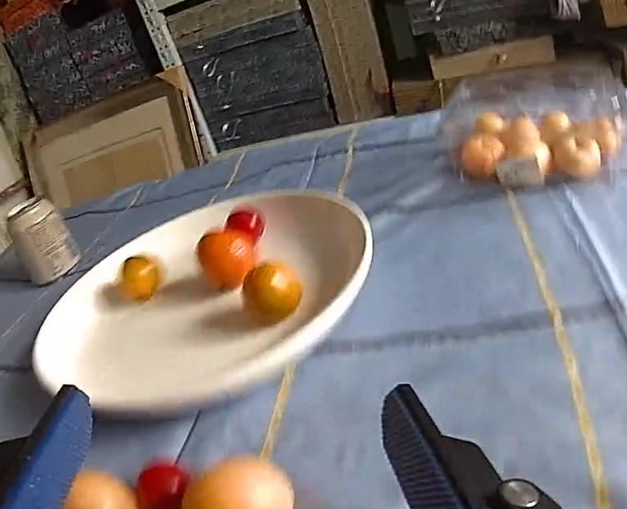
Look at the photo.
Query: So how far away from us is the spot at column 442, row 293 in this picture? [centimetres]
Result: 31.9
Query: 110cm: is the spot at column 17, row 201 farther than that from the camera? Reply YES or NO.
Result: YES
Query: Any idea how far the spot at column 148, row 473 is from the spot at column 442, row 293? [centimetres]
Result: 20.8
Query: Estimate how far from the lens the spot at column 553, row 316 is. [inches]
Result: 10.6
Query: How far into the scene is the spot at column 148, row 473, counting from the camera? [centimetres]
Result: 21.2
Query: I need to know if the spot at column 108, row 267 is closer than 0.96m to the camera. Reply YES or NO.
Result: YES
